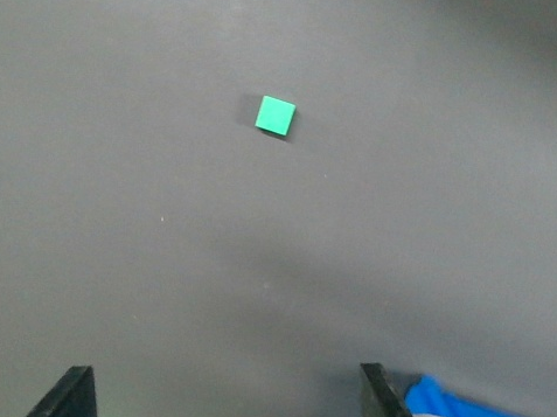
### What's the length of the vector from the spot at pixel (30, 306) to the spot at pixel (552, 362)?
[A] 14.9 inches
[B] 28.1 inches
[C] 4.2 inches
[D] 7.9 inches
[B] 28.1 inches

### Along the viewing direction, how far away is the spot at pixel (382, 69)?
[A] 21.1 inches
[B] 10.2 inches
[A] 21.1 inches

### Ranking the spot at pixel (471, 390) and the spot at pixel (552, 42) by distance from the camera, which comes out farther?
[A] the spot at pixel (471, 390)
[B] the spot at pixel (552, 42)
[A] the spot at pixel (471, 390)

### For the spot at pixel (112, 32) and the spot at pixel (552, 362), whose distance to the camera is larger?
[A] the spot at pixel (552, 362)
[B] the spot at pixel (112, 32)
[A] the spot at pixel (552, 362)

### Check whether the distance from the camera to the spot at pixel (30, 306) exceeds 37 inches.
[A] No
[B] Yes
[A] No

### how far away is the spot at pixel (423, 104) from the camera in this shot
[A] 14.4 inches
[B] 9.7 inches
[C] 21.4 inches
[C] 21.4 inches

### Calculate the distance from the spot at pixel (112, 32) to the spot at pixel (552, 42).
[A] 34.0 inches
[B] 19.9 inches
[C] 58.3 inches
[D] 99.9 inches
[B] 19.9 inches

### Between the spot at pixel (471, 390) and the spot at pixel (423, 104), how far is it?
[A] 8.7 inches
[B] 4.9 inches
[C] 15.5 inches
[C] 15.5 inches

